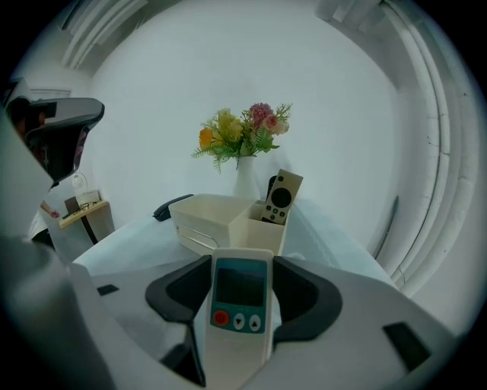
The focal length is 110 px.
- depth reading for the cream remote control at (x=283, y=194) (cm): 18.6
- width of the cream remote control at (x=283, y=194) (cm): 4.1
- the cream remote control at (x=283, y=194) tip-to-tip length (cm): 9.1
